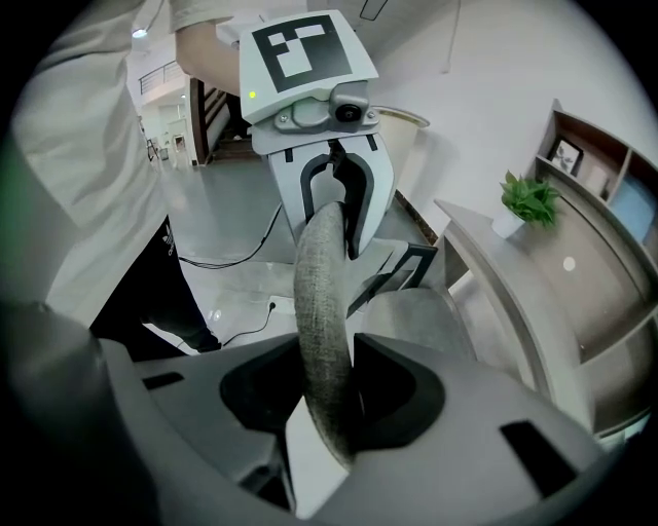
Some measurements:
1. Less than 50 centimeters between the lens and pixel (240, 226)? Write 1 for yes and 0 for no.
0
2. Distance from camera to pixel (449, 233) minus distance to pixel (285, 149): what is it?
by 33.4 centimeters
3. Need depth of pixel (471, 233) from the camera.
33.5 centimeters or so.
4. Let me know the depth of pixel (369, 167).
11.8 centimeters from the camera.
